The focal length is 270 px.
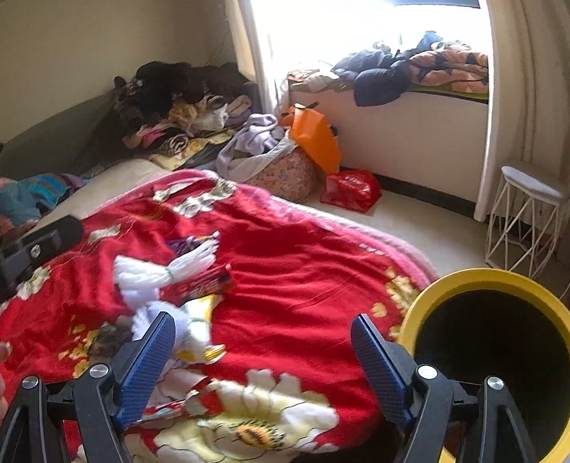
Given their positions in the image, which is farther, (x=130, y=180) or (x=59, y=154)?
(x=59, y=154)

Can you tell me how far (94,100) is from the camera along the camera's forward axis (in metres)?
1.60

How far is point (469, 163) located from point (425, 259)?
1.16 metres

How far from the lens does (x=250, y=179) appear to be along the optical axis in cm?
150.9

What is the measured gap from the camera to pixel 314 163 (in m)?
1.60

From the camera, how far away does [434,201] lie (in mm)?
1406

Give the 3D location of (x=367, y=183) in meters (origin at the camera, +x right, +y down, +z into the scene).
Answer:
(0.492, -0.290, 1.523)

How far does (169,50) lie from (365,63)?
1.90 metres

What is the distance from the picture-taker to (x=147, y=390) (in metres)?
0.08

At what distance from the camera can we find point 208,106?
5.273 ft

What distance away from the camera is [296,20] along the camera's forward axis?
5.637 feet

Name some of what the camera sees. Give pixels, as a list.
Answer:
- yellow-rimmed bin (499, 362)

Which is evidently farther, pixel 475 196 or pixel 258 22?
pixel 258 22

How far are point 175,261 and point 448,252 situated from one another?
45.96 inches

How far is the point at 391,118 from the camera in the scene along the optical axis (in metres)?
1.35

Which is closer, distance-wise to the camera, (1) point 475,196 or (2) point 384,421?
(2) point 384,421

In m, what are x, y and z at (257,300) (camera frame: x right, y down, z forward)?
(-0.031, 0.081, 0.305)

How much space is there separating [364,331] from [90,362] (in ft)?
1.04
